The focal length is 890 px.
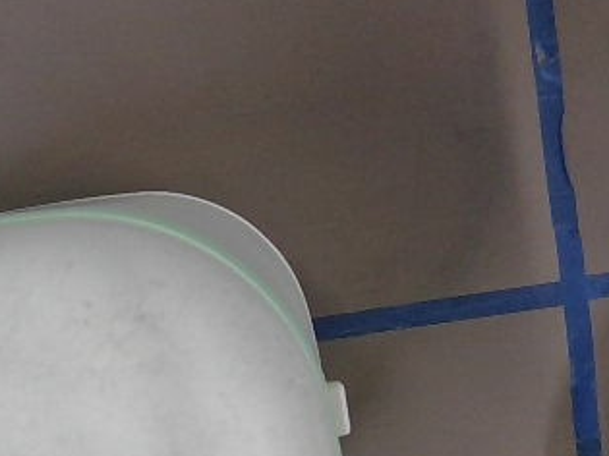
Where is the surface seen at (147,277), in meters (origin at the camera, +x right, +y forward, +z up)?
(-0.033, 0.189, -0.010)

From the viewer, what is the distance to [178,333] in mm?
187

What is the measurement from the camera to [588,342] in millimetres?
368

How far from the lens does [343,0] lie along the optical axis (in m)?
0.355

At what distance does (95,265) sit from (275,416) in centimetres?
5.0

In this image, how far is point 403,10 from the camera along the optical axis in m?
0.355

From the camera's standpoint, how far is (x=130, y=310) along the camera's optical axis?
18.6 centimetres

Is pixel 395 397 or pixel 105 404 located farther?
pixel 395 397

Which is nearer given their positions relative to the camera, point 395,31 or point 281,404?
point 281,404

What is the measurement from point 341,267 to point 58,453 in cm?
19.6

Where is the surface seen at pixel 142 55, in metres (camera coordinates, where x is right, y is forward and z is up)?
(-0.065, 0.357, 0.068)

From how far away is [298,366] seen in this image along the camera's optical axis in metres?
0.201

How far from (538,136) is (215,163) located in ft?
0.419

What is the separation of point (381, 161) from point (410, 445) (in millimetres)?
119

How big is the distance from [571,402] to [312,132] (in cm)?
15.4

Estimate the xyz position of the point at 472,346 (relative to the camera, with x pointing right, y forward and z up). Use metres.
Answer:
(0.069, 0.368, -0.049)

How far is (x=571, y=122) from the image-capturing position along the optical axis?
35.9 cm

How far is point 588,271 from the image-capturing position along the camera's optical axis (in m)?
0.365

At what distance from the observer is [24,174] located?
0.362 meters

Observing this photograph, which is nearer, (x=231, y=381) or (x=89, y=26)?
(x=231, y=381)

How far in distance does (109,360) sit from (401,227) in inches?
7.81
